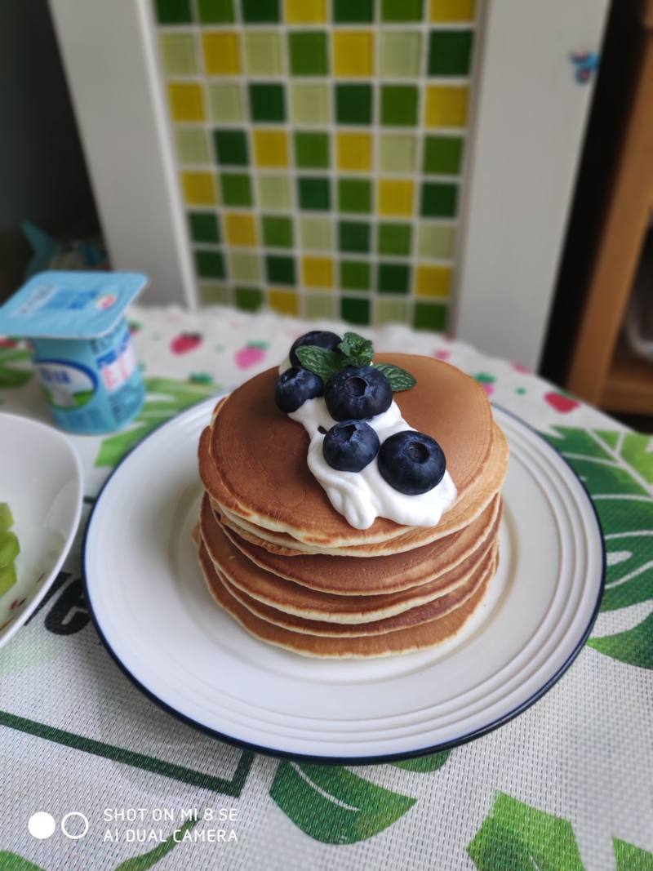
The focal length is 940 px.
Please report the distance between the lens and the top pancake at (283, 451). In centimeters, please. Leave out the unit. 32.6
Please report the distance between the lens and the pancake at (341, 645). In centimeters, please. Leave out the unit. 32.8
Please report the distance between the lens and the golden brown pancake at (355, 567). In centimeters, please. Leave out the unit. 32.0
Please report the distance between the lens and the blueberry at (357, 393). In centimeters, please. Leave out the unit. 31.5
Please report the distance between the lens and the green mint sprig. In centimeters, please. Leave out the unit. 33.2
